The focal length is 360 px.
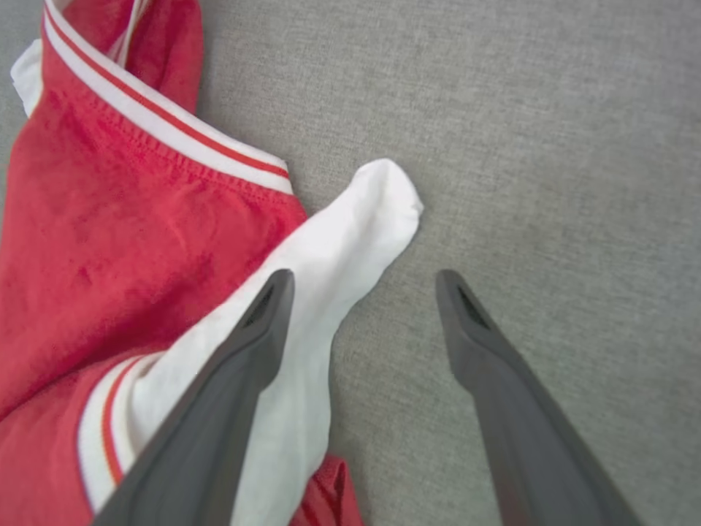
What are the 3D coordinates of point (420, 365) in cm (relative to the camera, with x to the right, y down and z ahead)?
(2.7, 4.0, 13.8)

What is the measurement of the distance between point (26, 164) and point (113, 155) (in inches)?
1.14

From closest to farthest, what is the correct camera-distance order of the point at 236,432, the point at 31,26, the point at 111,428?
the point at 236,432 → the point at 111,428 → the point at 31,26

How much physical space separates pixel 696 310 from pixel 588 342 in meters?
0.037

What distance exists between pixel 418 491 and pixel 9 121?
303 millimetres

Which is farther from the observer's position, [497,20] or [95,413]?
[497,20]

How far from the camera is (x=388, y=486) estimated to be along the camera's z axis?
0.139 metres

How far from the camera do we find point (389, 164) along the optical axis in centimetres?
13.3

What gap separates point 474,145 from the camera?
0.137 m

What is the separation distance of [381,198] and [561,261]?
70 mm

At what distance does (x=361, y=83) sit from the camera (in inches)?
5.96

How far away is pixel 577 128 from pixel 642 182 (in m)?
0.030

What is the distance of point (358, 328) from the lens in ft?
0.476

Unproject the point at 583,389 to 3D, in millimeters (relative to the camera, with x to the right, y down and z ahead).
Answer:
(82, 45, 122)

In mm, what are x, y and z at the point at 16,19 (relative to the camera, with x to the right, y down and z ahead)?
(-220, -160, 221)

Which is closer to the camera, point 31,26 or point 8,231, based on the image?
point 8,231

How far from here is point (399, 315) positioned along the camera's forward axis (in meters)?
0.141

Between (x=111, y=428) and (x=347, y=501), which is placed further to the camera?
(x=347, y=501)

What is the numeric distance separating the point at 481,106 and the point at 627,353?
10.5 cm

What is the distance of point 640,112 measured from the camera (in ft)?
0.403

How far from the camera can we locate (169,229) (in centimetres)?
13.2

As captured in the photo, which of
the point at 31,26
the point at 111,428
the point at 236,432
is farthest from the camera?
the point at 31,26

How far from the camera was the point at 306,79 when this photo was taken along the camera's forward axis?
158 mm
